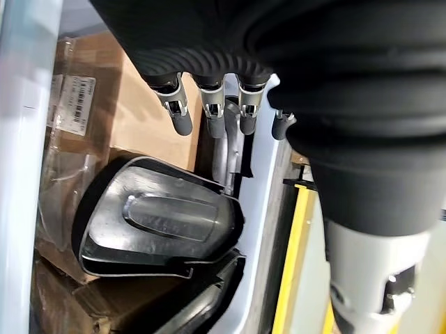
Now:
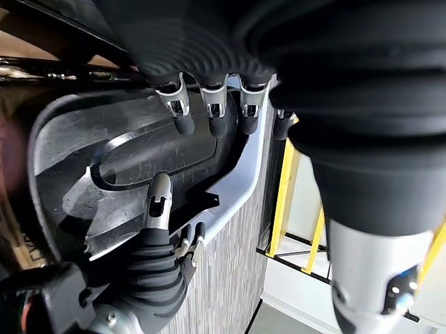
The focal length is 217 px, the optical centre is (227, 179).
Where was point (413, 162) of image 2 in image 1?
on the gripper
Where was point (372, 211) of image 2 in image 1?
on the gripper
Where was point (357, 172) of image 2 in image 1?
on the gripper
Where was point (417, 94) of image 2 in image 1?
on the gripper
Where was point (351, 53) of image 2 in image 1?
on the gripper
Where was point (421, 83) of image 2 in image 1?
on the gripper
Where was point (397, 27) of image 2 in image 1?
on the gripper
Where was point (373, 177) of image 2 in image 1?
on the gripper
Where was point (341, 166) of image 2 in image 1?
on the gripper
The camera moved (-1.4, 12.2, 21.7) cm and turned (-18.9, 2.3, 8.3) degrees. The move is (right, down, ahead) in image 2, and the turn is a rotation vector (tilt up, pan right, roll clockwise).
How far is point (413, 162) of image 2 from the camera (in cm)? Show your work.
Match in image 1: it moves with the camera, so can't triangulate
Depth ≈ 4.5 cm
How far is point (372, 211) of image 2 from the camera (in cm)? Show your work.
Match in image 1: it moves with the camera, so can't triangulate
Depth ≈ 5.3 cm
